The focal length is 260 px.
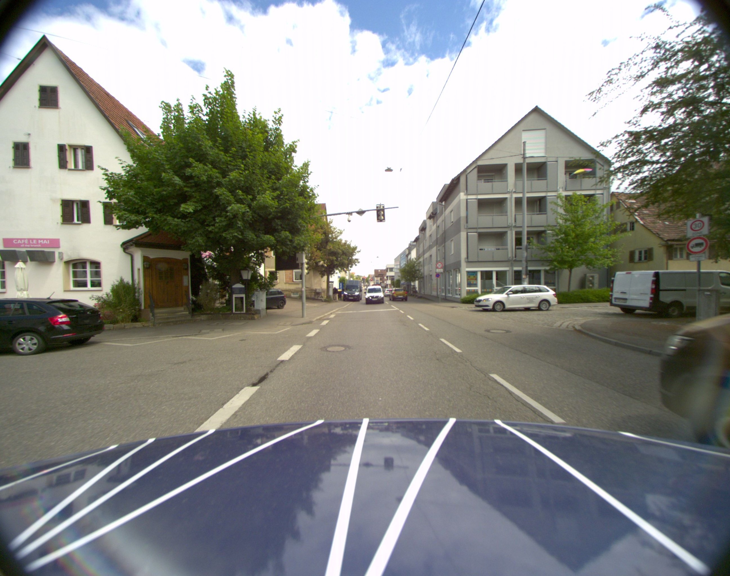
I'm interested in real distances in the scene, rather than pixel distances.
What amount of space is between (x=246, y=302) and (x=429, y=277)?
30413 mm

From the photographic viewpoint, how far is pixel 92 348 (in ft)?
26.2

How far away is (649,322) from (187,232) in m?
17.5

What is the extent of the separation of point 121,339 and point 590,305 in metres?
25.4

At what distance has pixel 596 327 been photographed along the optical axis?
8.76 m

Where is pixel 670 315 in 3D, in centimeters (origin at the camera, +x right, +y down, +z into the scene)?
(1219, 101, 1028)

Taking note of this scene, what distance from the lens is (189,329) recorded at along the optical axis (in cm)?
1072

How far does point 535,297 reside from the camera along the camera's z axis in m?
13.7

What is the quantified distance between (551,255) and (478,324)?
458 inches

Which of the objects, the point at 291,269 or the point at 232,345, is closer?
the point at 232,345

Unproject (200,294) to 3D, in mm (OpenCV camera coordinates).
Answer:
(-8228, 165, 12721)

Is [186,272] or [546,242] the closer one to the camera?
[186,272]

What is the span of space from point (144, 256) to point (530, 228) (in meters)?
26.1

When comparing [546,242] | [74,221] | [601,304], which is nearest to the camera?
[74,221]

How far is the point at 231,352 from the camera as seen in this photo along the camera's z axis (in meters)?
7.02

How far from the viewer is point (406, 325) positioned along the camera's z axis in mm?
11169

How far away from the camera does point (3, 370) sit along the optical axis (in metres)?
5.64

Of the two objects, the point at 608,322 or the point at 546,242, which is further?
the point at 546,242

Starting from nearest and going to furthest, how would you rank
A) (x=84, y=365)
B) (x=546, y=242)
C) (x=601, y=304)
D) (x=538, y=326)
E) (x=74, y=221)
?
(x=84, y=365), (x=538, y=326), (x=74, y=221), (x=601, y=304), (x=546, y=242)

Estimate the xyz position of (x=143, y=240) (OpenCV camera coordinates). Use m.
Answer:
(-9.89, -2.26, 11.37)

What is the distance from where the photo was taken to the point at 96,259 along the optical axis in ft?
39.1

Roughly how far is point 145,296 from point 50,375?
7.28 metres

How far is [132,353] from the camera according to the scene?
7074 millimetres
